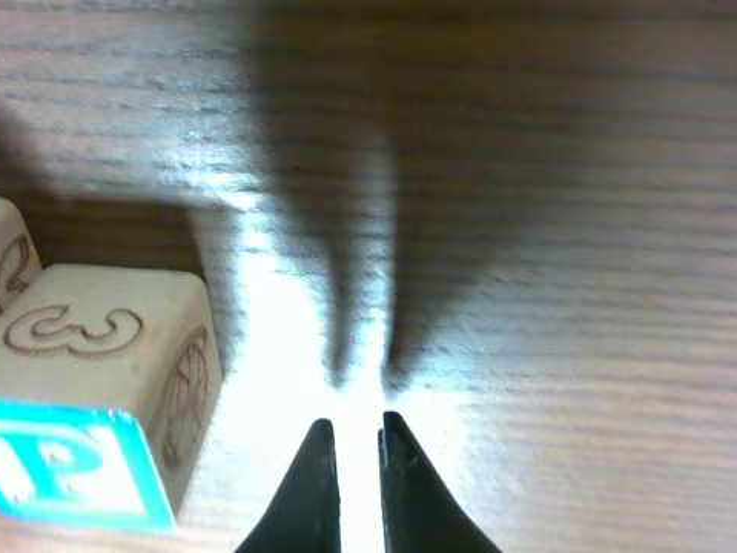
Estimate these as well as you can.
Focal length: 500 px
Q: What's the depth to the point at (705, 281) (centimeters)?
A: 8.3
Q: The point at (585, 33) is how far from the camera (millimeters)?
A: 62
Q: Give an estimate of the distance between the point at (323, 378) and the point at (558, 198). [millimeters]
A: 55
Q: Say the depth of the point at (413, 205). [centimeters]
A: 7.7
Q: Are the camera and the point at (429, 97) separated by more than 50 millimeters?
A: Yep.
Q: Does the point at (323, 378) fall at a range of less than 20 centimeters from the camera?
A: Yep.
